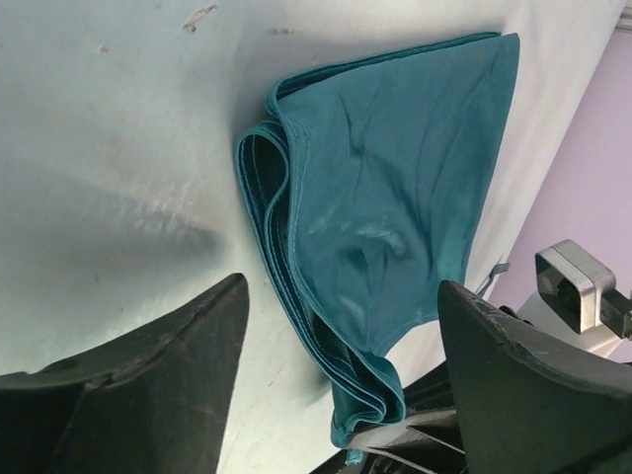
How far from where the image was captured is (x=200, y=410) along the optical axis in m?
0.105

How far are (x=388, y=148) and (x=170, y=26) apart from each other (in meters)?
0.119

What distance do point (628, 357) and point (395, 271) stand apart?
650 millimetres

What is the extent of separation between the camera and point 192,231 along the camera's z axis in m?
0.139

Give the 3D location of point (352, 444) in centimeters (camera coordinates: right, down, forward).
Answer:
(2.1, 12.1, 24.5)

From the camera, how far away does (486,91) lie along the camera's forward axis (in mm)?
263

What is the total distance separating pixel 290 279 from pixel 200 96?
0.078 m

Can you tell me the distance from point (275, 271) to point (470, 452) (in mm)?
92

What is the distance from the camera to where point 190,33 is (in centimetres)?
11.1

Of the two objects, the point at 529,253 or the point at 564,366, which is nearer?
the point at 564,366

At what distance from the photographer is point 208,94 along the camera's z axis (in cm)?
12.3

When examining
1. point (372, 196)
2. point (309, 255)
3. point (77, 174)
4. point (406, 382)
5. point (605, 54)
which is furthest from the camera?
point (605, 54)

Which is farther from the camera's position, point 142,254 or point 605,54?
point 605,54

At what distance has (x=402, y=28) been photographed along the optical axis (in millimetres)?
186

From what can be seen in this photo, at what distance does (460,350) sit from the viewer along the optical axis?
4.60 inches

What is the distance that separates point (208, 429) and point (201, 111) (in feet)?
0.285

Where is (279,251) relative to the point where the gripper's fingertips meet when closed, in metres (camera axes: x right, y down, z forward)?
(-0.022, -0.013, 0.014)

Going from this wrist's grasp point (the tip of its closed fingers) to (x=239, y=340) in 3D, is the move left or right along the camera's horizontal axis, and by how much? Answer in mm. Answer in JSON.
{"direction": "left", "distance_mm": 34}

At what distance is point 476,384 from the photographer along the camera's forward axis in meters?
0.102

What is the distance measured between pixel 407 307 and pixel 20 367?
0.800ft

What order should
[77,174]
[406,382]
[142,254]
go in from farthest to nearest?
[406,382] > [142,254] > [77,174]

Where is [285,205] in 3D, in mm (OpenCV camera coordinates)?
(-10, -11, 153)

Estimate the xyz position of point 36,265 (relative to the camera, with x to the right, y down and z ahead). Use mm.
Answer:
(-67, 7, 105)

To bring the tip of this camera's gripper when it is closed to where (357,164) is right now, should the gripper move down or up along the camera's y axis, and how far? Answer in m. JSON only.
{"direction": "up", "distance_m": 0.050}

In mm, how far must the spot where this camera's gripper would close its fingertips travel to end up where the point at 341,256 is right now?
55

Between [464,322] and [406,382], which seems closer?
[464,322]

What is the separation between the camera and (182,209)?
0.436ft
